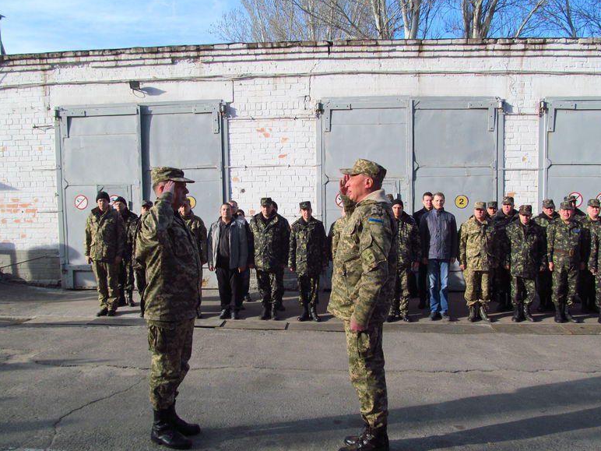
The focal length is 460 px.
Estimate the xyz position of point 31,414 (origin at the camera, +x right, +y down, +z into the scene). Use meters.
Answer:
(-2.24, 1.57, 3.81)

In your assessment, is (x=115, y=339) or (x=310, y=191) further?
(x=310, y=191)

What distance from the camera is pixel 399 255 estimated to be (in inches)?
281

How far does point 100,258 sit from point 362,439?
5625mm

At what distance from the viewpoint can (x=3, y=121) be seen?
31.7ft

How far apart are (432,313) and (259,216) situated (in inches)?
124

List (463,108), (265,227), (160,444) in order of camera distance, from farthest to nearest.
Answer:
(463,108), (265,227), (160,444)

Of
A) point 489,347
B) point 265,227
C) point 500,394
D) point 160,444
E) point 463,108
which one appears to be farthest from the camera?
point 463,108

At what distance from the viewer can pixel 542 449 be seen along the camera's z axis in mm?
3377

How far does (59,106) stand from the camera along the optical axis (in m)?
9.55

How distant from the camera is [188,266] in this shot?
3468 millimetres

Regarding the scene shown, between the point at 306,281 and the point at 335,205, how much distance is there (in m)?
2.46

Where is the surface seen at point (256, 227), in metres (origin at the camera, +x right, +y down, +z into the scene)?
(-0.72, 0.03, 7.51)

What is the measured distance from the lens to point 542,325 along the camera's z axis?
22.5 feet

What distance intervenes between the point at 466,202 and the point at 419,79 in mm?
2612

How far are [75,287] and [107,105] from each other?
3836 millimetres

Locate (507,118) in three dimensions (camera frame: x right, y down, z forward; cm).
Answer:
(410, -211, 912)

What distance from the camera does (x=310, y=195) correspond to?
9.30m

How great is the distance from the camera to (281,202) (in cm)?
933

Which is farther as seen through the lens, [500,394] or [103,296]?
[103,296]

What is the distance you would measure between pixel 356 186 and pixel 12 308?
7.24m

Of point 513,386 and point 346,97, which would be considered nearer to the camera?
point 513,386

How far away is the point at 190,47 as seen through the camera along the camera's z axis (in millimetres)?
9277
